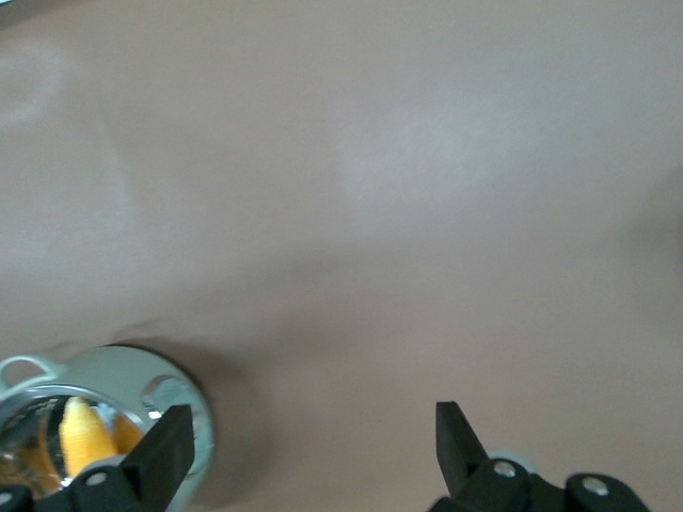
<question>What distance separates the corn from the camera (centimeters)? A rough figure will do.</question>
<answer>46 cm.</answer>
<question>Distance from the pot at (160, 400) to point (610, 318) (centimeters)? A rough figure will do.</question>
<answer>About 56 cm apart.</answer>
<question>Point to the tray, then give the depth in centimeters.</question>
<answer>I can't see the tray here.</answer>
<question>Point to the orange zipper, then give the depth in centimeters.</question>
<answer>I don't see the orange zipper anywhere in the frame.</answer>
